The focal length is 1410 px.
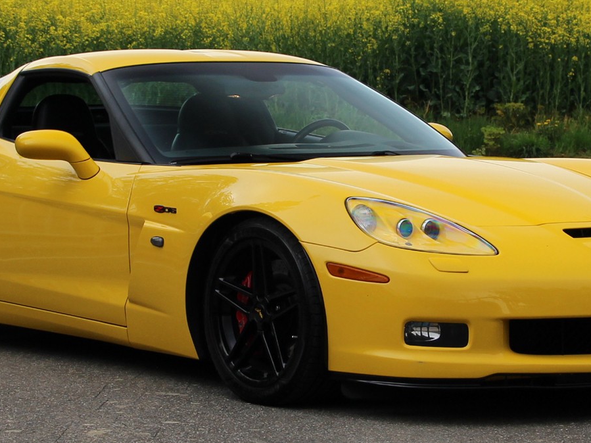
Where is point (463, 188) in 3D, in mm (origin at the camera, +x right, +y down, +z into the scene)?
(608, -118, 5086)

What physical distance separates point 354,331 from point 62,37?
53.0 ft

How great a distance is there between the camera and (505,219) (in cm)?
486

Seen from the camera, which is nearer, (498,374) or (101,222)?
(498,374)

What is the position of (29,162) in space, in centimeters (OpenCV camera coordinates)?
(-115, -26, 606)

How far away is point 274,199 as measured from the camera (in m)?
5.03

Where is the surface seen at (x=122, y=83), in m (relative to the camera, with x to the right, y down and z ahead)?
(-0.74, -0.59, 6.02)

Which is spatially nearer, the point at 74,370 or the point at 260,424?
the point at 260,424

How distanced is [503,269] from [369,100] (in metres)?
1.91

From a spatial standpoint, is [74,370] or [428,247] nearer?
[428,247]

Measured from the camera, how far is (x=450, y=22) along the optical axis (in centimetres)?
1908

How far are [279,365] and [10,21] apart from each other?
16151 millimetres

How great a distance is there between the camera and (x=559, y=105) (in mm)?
18732

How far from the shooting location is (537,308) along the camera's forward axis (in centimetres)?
466

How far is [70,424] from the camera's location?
15.8 feet

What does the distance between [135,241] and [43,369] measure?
0.75 m

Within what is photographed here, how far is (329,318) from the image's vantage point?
4813mm

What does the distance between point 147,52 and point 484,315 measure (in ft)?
7.86

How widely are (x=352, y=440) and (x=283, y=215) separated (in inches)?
33.6

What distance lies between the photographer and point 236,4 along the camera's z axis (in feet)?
69.7

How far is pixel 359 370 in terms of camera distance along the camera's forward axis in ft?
15.7

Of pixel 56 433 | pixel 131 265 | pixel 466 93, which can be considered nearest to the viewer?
pixel 56 433

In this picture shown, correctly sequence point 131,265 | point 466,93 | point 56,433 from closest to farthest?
point 56,433 < point 131,265 < point 466,93
